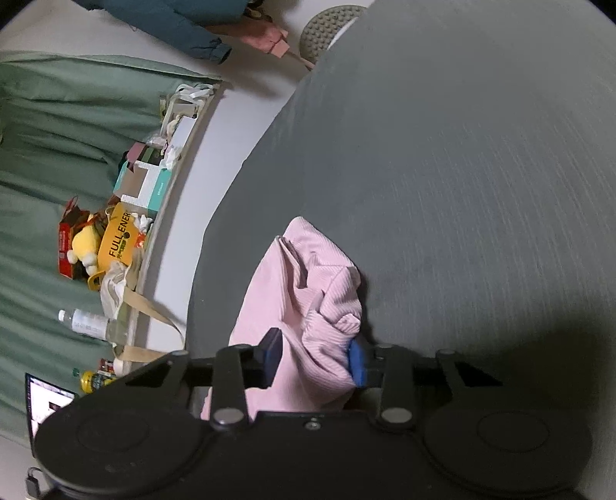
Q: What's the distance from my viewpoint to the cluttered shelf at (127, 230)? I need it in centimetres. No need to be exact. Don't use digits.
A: ninety-three centimetres
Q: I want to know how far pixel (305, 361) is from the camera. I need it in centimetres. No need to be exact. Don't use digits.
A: thirteen centimetres
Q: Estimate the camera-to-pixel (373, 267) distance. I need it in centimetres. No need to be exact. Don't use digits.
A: sixteen centimetres
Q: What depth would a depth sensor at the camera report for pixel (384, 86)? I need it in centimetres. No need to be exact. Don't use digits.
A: eighteen centimetres
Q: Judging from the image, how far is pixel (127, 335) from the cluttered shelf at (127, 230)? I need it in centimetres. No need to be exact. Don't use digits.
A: fifty centimetres
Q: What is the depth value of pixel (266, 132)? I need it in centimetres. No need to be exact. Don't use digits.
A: forty-five centimetres
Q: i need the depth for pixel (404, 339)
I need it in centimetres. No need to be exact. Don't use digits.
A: thirteen centimetres
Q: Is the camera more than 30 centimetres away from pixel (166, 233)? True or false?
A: true
